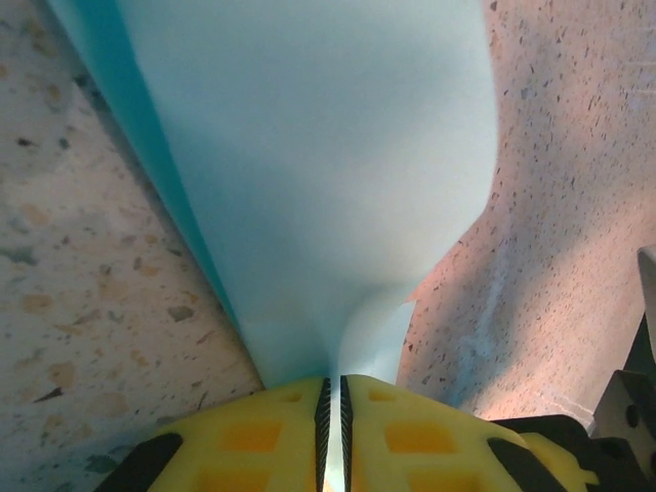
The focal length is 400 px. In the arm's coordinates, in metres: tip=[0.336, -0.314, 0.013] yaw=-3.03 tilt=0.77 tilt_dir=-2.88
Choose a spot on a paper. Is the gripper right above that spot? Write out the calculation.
Paper: at (308, 154)
Where the gripper would land: (327, 387)
Offset right in the image ~ -0.006 m
Offset up in the image ~ 0.056 m
Image right, in the arm's axes = (cos(yaw), sin(yaw)) = (cos(-3.03), sin(-3.03)) = (-0.994, -0.111)
Image up, in the arm's axes = (-sin(yaw), cos(yaw)) = (0.111, -0.994)
Move = offset right * image right + offset up * image up = -0.006 * (-0.994, -0.111) + 0.056 * (0.111, -0.994) = (0.012, -0.055) m
Goal = tip + move = (0.336, -0.314) + (0.012, -0.055) = (0.348, -0.369) m
Length of the move = sqrt(0.012**2 + (-0.055)**2) = 0.056 m
Lined up (within 0.02 m)? 0.056 >= 0.02, so no
